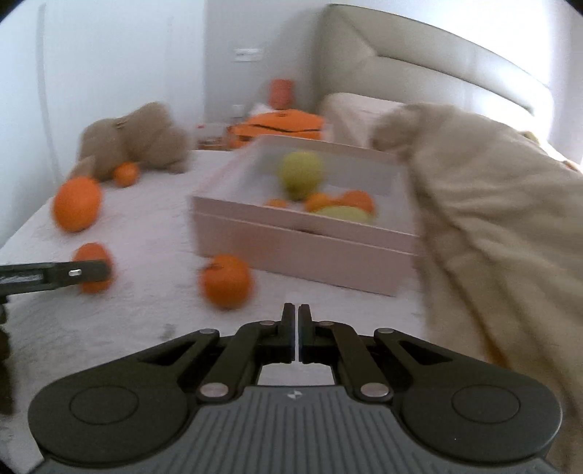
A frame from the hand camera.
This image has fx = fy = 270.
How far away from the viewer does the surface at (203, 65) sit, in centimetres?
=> approximately 138.0 centimetres
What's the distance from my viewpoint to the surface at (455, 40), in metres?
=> approximately 1.035 metres
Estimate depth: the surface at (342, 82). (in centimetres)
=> approximately 125.6 centimetres
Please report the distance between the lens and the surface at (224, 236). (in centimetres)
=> approximately 23.3 centimetres
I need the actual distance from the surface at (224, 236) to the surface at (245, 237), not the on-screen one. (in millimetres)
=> approximately 21 millimetres
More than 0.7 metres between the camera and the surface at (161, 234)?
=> no
